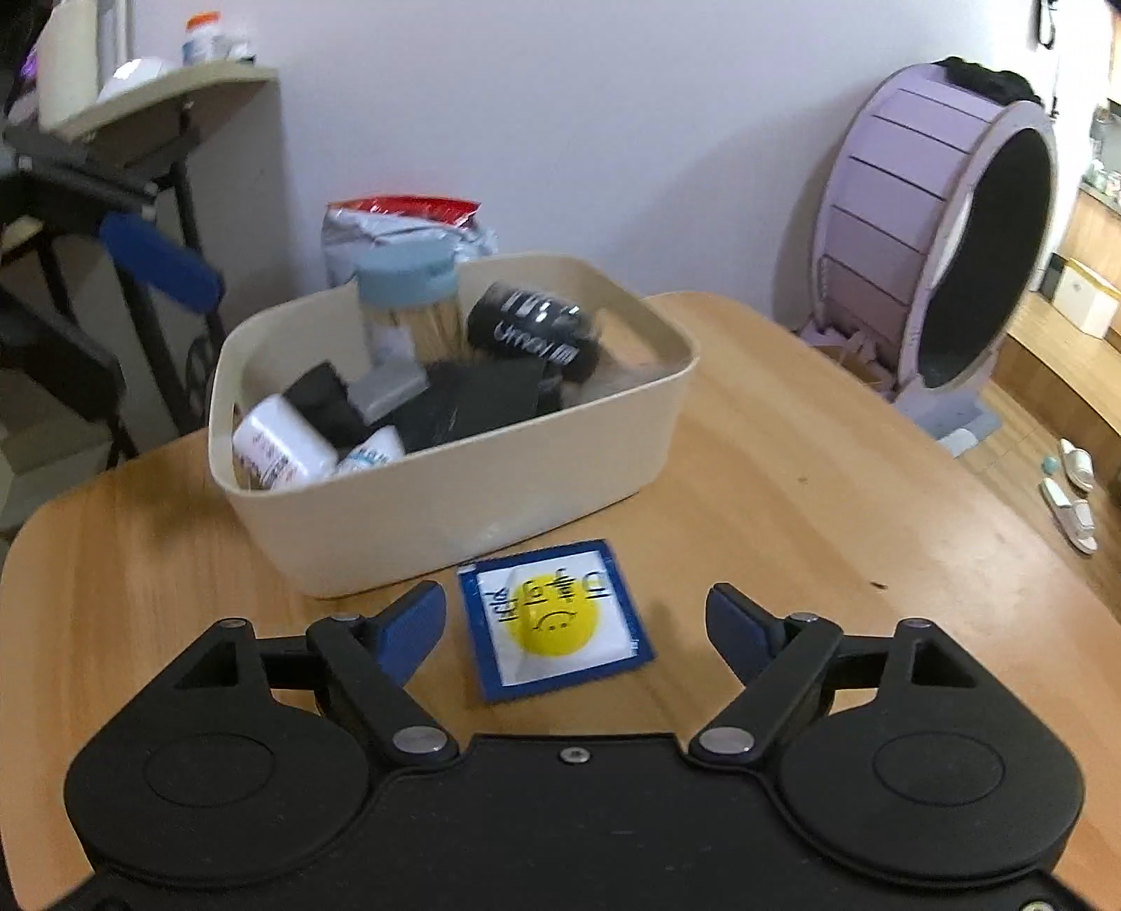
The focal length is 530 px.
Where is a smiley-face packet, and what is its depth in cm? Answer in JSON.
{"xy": [551, 618], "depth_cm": 17.6}
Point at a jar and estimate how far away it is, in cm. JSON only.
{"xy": [406, 282], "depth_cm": 19.1}
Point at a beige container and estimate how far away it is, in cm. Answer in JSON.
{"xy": [449, 504], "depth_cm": 16.4}
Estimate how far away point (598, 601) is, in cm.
18.3
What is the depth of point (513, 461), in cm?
16.5
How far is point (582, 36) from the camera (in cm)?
55.6
